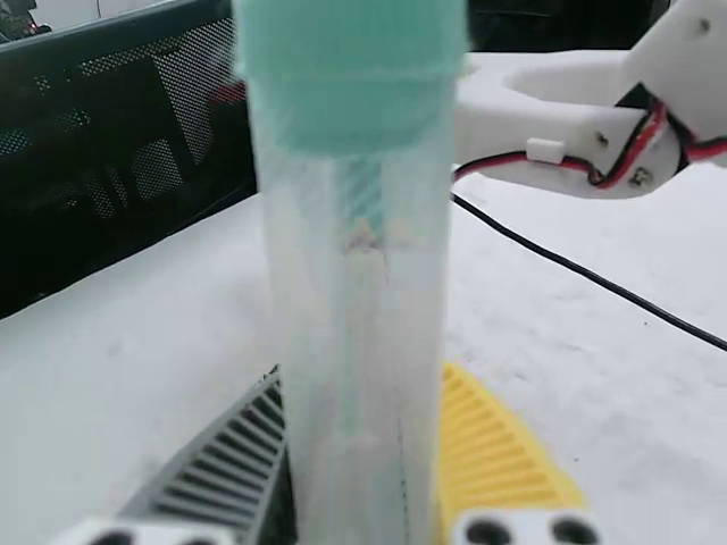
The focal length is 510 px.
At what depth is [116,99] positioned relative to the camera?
531 mm

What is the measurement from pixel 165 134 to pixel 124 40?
0.12 m

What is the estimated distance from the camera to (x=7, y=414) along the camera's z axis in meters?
0.34

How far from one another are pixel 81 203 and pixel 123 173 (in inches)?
2.20

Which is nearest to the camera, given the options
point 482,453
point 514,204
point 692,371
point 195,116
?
point 482,453

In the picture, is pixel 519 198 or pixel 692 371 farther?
pixel 519 198

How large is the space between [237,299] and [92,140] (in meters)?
0.29

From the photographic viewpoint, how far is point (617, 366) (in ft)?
0.91

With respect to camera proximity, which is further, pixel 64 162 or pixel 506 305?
pixel 64 162

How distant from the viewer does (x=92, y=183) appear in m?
0.57

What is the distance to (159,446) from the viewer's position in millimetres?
294

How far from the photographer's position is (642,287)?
0.32 metres

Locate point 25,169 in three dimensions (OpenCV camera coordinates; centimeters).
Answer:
(-33.7, -10.2, 51.2)

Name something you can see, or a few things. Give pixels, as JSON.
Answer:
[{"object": "pouch", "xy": [358, 319]}]

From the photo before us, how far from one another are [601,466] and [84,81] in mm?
533

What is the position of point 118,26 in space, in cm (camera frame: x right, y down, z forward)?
(-23.2, -23.2, 48.7)

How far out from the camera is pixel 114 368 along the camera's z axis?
356 mm

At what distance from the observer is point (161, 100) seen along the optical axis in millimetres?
567
